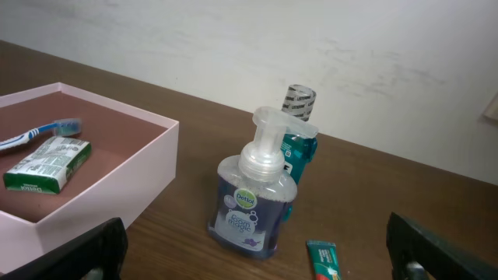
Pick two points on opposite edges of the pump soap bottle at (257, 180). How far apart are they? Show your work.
Real span ≈ 8.0 cm
Edges: (219, 166), (295, 195)
Span in the image = √((295 − 219)² + (195 − 166)²) = 81 px
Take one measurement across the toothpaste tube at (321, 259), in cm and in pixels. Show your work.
Real span ≈ 2.7 cm
Edges: (313, 261), (336, 258)
Span in the image = √((336 − 313)² + (261 − 258)²) = 23 px
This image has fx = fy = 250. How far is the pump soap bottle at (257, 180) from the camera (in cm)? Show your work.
Distance from the camera = focal length × real span ÷ span in the image = 250 × 8.0 ÷ 81 = 24.7 cm
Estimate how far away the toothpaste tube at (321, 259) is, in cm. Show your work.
Distance from the camera = focal length × real span ÷ span in the image = 250 × 2.7 ÷ 23 = 29.3 cm
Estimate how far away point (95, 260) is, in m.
0.08
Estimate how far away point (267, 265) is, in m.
0.28
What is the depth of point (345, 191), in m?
0.43
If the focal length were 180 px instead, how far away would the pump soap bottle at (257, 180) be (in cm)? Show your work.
Distance from the camera = focal length × real span ÷ span in the image = 180 × 8.0 ÷ 81 = 17.8 cm
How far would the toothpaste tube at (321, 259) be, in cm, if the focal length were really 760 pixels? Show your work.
Distance from the camera = focal length × real span ÷ span in the image = 760 × 2.7 ÷ 23 = 89.2 cm
